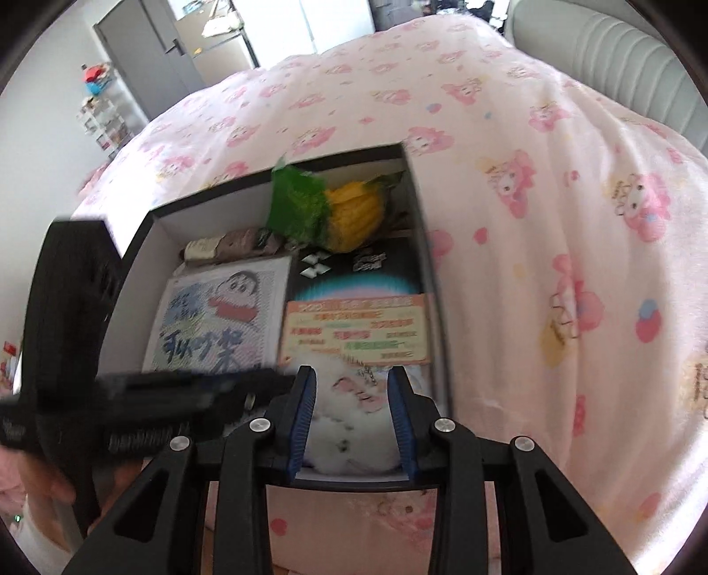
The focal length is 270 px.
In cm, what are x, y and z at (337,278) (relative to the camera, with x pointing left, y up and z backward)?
(1.1, 1.9, -22.1)

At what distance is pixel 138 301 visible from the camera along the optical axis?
0.231 metres

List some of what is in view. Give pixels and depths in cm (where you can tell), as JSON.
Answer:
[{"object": "orange card", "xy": [356, 329], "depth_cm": 19.4}, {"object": "dark book", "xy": [354, 274], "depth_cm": 22.1}, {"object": "bedspread", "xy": [531, 220], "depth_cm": 21.3}, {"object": "box", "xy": [425, 247]}]

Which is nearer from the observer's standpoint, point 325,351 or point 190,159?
point 325,351

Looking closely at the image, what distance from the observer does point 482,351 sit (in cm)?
19.0

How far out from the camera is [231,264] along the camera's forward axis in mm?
260

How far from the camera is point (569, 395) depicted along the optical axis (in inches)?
5.66

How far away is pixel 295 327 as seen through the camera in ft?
0.673

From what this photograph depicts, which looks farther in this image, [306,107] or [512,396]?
[306,107]

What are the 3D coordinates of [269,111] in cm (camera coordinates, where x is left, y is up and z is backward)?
(18.6, 43.9, -49.5)

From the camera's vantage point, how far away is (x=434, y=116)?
1.113 ft

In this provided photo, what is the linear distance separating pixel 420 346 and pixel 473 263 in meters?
0.099

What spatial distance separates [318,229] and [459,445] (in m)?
0.187

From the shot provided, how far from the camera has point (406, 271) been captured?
8.45 inches

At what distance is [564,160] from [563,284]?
16.0 cm

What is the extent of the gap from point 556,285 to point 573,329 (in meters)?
0.040

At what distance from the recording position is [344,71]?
540mm

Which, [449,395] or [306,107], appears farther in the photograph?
[306,107]
